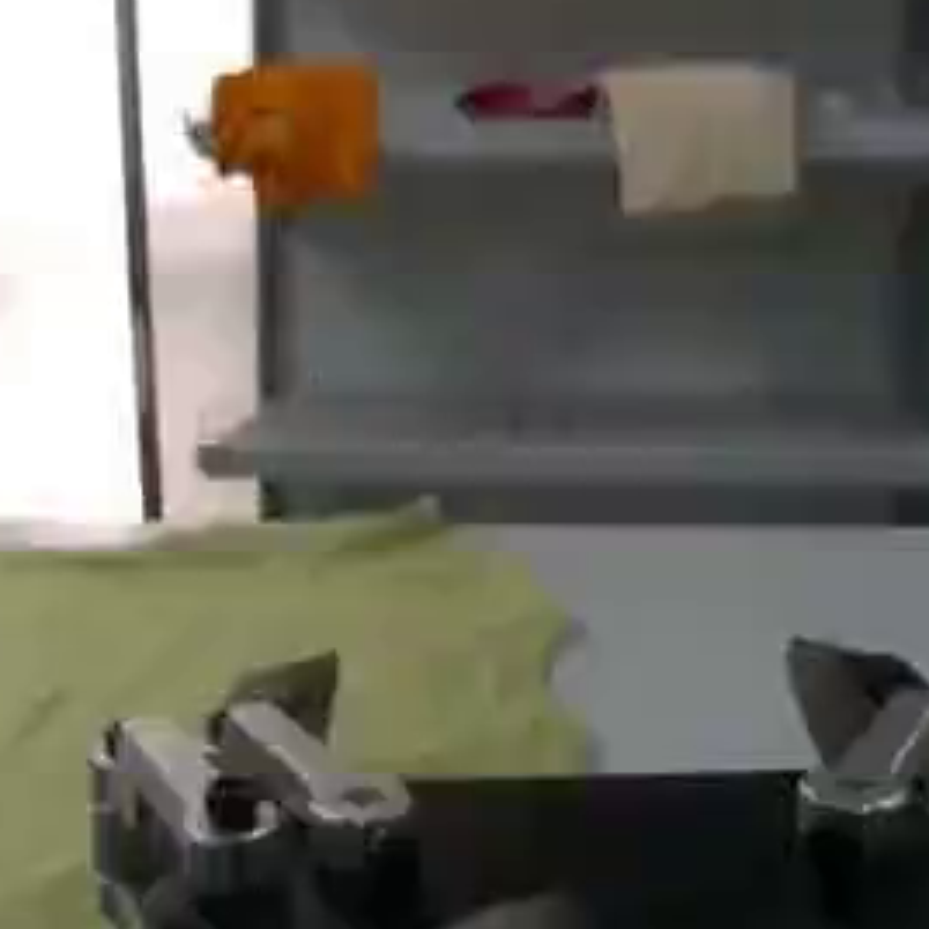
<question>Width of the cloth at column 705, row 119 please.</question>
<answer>0.6 feet</answer>
